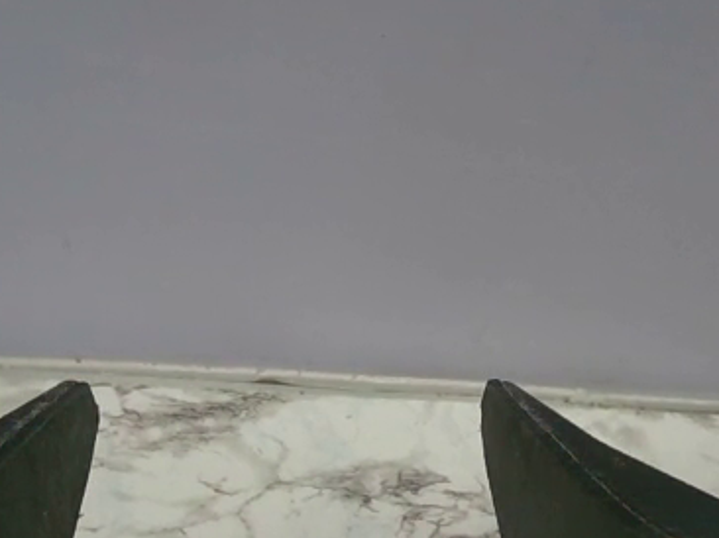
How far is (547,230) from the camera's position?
51.4cm

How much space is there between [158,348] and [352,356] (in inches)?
6.06

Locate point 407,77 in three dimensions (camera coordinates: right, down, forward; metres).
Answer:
(0.026, -0.103, 0.422)

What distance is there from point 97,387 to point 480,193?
1.066ft

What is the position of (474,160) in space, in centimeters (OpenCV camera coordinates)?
(6.8, -6.5, 46.7)

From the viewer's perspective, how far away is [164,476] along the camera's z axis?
1.777ft

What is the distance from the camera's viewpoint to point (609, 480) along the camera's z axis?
95 mm

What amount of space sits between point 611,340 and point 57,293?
1.383 feet

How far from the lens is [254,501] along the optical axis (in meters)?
0.540

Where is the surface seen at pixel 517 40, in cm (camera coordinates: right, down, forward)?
(8.2, -11.8, 40.8)

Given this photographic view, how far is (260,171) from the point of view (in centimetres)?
46.9

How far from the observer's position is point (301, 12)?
1.285 feet

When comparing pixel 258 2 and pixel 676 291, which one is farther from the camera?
pixel 676 291

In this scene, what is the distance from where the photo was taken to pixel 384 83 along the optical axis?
1.393 feet

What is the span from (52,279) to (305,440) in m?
0.220

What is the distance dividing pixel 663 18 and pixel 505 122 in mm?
95

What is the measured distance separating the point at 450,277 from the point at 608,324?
13.8 centimetres

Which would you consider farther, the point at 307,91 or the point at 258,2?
the point at 307,91

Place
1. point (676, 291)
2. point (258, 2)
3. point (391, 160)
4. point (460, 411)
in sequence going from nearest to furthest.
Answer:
point (258, 2) < point (391, 160) < point (676, 291) < point (460, 411)

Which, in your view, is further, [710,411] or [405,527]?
[710,411]

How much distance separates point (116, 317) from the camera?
56.8 centimetres

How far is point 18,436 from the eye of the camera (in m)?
0.108

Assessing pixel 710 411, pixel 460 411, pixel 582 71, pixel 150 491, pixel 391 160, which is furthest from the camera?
pixel 710 411
